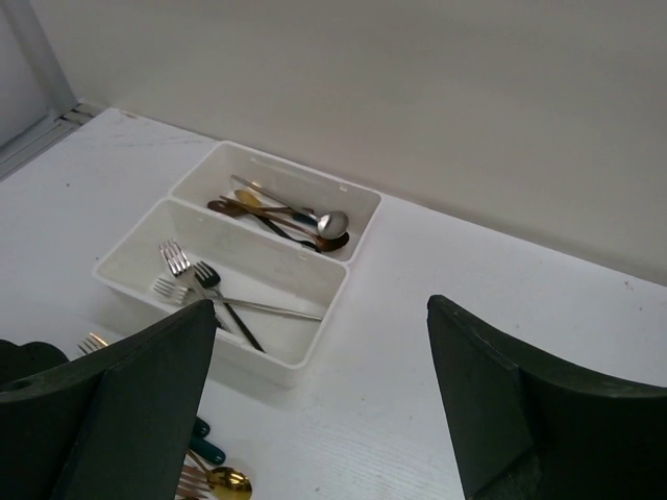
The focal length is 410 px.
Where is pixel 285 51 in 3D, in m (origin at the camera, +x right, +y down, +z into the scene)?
(-0.073, -0.290, 0.589)

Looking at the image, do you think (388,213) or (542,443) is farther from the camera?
(388,213)

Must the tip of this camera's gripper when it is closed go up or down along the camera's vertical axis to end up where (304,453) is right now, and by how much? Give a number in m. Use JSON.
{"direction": "down", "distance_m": 0.197}

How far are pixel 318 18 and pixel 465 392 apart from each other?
0.554 metres

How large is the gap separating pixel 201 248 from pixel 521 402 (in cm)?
55.1

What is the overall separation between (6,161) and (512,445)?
2.983 feet

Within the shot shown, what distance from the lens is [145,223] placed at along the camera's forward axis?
1.675ft

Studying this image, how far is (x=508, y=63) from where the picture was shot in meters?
0.491

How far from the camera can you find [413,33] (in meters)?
0.507

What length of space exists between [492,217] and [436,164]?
132mm

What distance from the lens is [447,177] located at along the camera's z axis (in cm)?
64.6

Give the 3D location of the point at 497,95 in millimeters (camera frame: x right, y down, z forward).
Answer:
(208, -202, 524)

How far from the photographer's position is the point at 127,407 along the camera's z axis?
8.6cm

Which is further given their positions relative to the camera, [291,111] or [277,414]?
[291,111]

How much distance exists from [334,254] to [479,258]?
226 mm

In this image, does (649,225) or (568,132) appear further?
(649,225)

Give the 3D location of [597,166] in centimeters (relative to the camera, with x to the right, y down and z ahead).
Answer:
(34.9, -11.6, 54.2)

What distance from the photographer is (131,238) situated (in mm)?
496

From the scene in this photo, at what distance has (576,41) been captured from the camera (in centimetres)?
44.9

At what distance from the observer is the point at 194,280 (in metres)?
0.544

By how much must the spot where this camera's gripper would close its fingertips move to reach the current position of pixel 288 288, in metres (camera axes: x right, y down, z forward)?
(-0.059, 0.028, 0.408)

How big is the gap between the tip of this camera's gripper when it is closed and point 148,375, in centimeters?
6.7

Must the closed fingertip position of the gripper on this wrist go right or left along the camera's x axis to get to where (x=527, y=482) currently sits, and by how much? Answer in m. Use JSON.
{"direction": "right", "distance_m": 0.040}

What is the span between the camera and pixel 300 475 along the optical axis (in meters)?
0.426

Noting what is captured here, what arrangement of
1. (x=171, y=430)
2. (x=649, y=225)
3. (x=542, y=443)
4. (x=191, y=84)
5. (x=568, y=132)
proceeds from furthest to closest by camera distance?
(x=191, y=84) → (x=649, y=225) → (x=568, y=132) → (x=171, y=430) → (x=542, y=443)

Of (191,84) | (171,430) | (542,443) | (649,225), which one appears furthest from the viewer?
(191,84)

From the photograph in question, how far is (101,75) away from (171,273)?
0.474m
